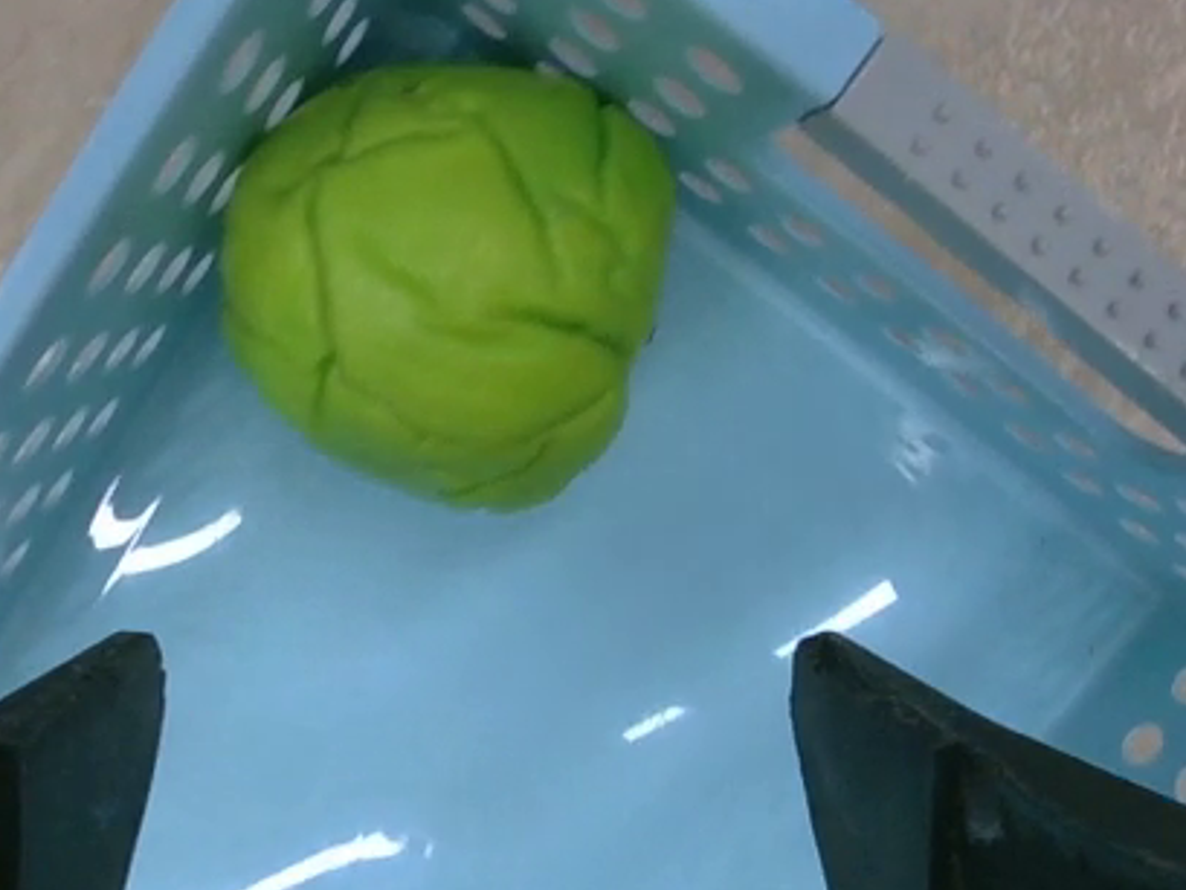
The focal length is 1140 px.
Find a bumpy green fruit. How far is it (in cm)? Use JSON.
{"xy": [445, 247], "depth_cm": 14.7}
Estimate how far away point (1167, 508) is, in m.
0.18
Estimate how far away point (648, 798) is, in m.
0.23
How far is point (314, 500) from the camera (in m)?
0.22
